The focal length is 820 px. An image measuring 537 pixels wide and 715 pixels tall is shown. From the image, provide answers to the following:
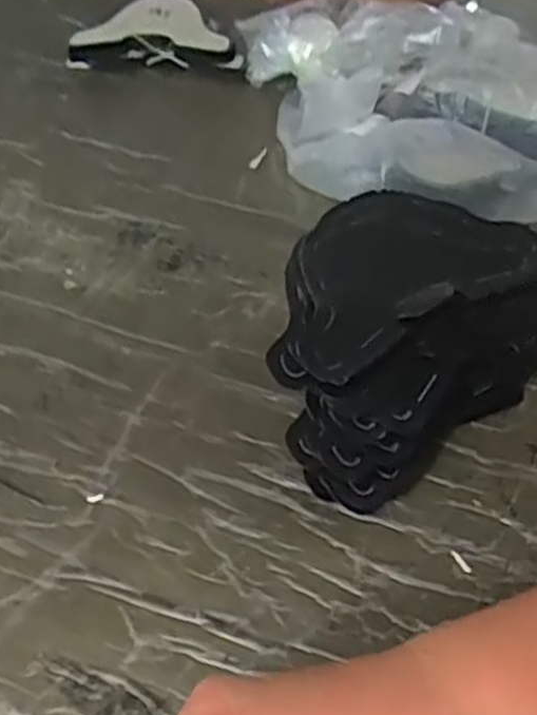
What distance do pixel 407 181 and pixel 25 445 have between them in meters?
0.308

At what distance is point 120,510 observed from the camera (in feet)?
1.444

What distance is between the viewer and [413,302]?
40.7 centimetres

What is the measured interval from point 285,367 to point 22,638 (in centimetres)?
18.6

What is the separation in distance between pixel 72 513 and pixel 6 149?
33.2 cm

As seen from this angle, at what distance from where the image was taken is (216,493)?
1.469 ft

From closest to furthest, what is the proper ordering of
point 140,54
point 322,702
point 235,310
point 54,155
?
point 322,702
point 235,310
point 54,155
point 140,54

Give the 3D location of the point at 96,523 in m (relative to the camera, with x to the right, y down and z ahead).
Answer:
(-0.093, 0.090, 0.436)

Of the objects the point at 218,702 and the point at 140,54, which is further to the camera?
the point at 140,54

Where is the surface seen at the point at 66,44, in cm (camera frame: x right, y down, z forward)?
(-17.2, -26.5, 71.2)

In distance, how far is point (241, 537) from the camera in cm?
42.9

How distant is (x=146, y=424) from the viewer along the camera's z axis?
0.477 metres

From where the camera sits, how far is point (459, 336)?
1.417 feet

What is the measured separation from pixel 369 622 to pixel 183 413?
0.163 m

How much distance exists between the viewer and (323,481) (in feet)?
1.439

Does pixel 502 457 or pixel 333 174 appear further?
pixel 333 174

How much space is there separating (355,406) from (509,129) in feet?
0.913

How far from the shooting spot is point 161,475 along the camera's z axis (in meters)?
0.457

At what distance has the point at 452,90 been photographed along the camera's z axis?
58.3 centimetres

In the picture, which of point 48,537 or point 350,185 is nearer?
point 48,537

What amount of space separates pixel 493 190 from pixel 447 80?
0.083 m

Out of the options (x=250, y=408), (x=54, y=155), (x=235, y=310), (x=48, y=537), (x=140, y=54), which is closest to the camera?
(x=48, y=537)

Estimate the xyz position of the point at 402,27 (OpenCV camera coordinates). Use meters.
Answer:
(0.096, -0.235, 0.601)
